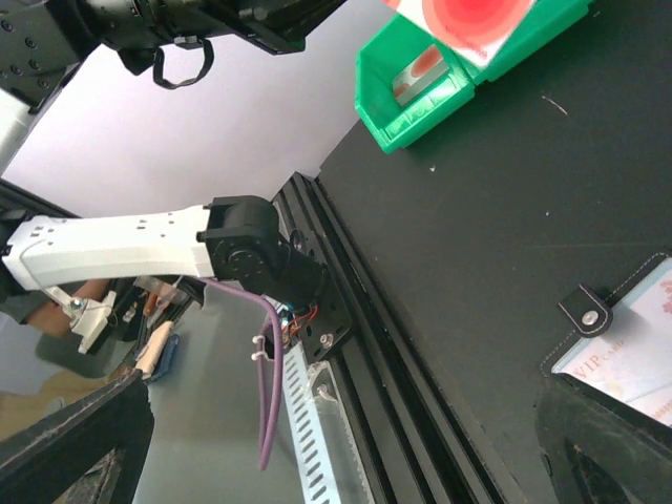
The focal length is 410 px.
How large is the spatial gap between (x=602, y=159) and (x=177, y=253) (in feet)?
1.197

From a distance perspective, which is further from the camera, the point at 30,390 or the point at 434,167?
the point at 30,390

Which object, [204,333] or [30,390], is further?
[30,390]

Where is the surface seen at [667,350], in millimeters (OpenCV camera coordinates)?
(173, 50, 209)

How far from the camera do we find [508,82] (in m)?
0.421

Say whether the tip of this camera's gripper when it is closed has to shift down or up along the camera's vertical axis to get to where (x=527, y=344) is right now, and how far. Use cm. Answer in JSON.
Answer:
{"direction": "down", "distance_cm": 2.8}

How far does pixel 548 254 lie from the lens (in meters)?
0.296

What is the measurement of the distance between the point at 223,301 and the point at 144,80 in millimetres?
367

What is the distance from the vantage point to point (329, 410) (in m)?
0.384

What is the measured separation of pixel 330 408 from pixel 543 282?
8.57 inches

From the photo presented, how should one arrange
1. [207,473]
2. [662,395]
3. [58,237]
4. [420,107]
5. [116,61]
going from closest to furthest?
[662,395], [58,237], [420,107], [207,473], [116,61]

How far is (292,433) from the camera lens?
0.409 meters

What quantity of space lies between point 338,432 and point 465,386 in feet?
0.420

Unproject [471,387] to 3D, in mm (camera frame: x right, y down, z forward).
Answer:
(100, 96, 291)

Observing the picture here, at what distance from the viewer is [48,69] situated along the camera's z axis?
0.274 metres

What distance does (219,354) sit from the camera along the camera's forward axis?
0.619 m

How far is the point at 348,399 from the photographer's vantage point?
371mm

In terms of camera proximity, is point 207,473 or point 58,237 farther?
point 207,473

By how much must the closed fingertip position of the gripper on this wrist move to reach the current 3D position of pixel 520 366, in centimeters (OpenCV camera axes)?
(12.3, 4.2, 17.6)

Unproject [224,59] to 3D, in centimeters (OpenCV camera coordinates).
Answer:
(-16.2, -29.2, 61.5)

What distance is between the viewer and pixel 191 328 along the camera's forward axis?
75.9cm

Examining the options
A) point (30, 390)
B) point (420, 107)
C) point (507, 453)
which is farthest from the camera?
point (30, 390)

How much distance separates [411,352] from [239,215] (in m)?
0.207

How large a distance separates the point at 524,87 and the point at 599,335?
0.911 feet

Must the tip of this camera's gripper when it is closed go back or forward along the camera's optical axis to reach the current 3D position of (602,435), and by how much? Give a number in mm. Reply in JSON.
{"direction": "back", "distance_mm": 25}

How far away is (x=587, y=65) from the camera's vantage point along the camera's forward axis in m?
0.353

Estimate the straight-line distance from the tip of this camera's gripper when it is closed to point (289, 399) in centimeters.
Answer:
36.5
